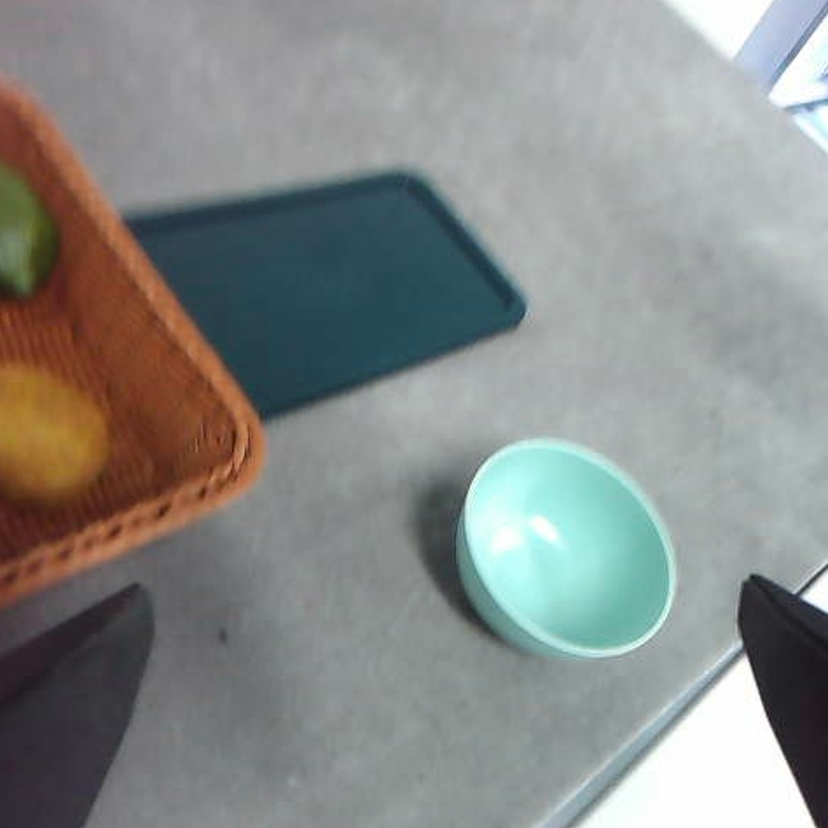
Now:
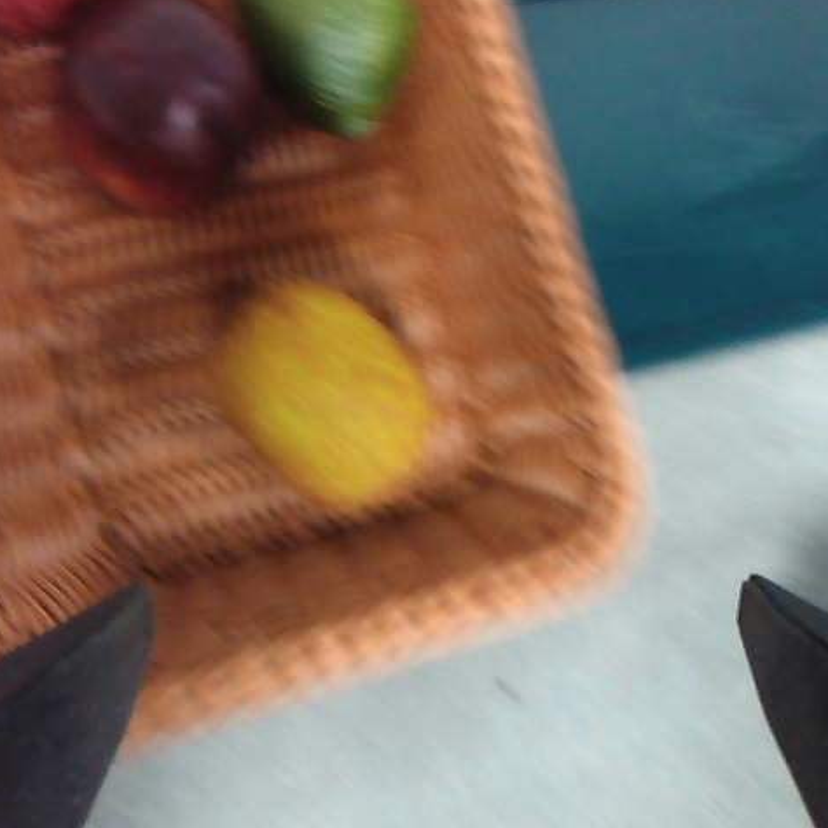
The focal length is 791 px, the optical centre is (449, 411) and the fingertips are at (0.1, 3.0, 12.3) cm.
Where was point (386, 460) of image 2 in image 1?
[79, 455]
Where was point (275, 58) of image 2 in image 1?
out of view
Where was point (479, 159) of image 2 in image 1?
[112, 286]
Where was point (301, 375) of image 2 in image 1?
[5, 405]
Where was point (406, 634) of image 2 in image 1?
[109, 544]
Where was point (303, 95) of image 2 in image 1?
out of view
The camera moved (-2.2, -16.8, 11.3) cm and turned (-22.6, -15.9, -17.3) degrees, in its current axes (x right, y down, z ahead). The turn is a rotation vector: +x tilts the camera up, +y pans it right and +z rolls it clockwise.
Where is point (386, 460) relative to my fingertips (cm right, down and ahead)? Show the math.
In image 1: (79, 455)
Lens distortion: small
Without the rotation = (79, 455) rotated by (22.6, 15.9, 17.3) degrees = (353, 63)
Parallax in y = 63 - 460 = -397 px
Pixels from centre = 63 - 411 = -348 px
Depth = (focal length * move down - pixels from centre * move ahead) / parallax = (791 * (-16.8) - (-348) * 11.3) / (-397) = (-13288.8 - (-3932.4)) / (-397) = -9356.4 / (-397) = 23.6 cm
Right of the camera = (x - centre x) * depth / focal length = (386 - 449) * 23.6 / 791 = -1.9 cm
Down from the camera = (y - centre y) * depth / focal length = (460 - 411) * 23.6 / 791 = 1.5 cm
Offset = (right, down, depth) - fingertips = (-1.9, 1.5, 23.6) - (0.1, 3.0, 12.3) = (-2.0, -1.5, 11.3) cm
Between the fingers? no
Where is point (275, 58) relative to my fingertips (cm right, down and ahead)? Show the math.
In image 1: out of view, so can't triangulate
Depth: about 24.7 cm
Right of the camera = (x - centre x) * depth / focal length = (275 - 449) * 24.7 / 791 = -5.4 cm
Down from the camera = (y - centre y) * depth / focal length = (58 - 411) * 24.7 / 791 = -11.0 cm
Offset = (right, down, depth) - fingertips = (-5.4, -11.0, 24.7) - (0.1, 3.0, 12.3) = (-5.5, -14.0, 12.4) cm
Between the fingers? no
